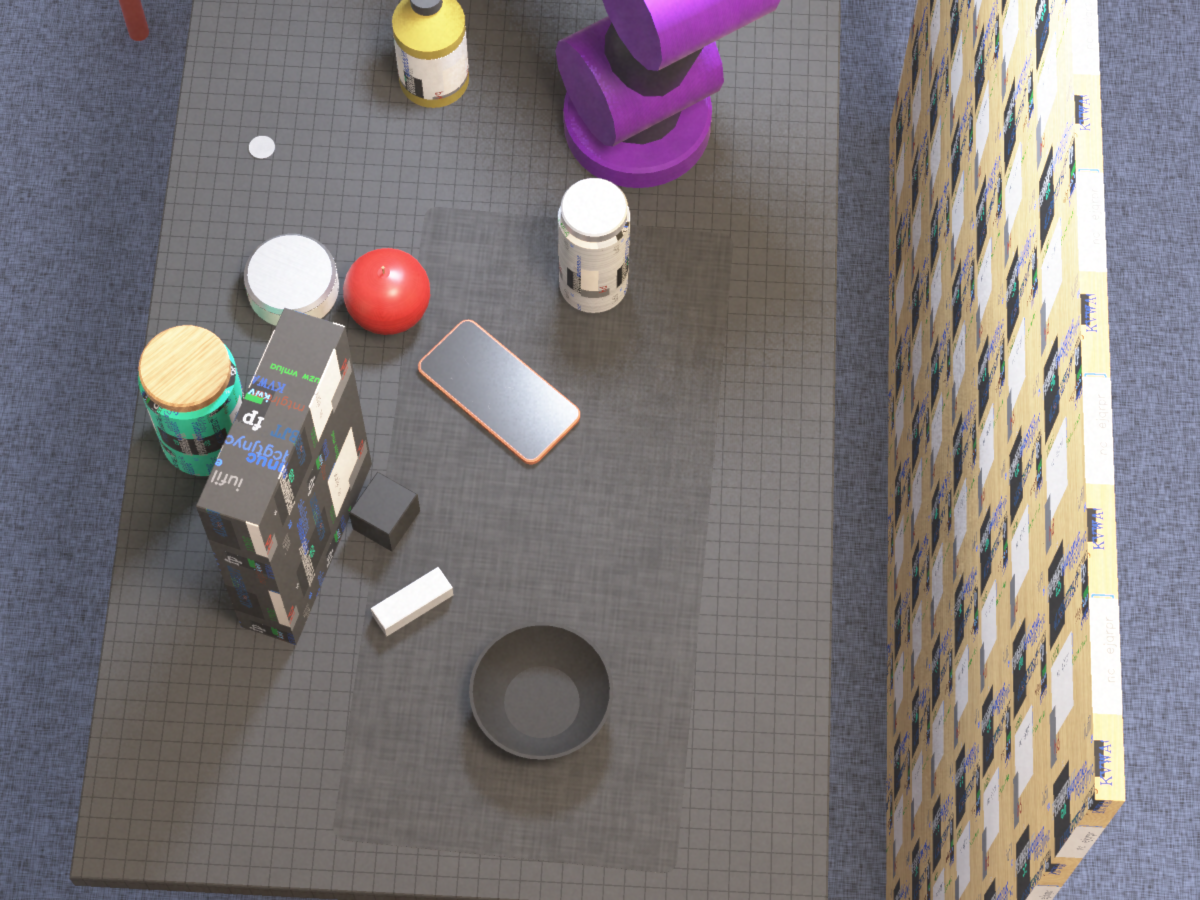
In this picture, how far from the camera is the block at pixel (412, 601) (meters)? Roughly is fine. Tell me briefly.
It's 2.2 m away.

For this image, determine the depth of point (309, 335). Measure in meters. Roughly is fine. Tell me briefly.
Roughly 2.0 m from the viewpoint.

the depth at the box at pixel (287, 476) (meters)? Roughly is fine. Tell me briefly.
1.9 m, roughly.

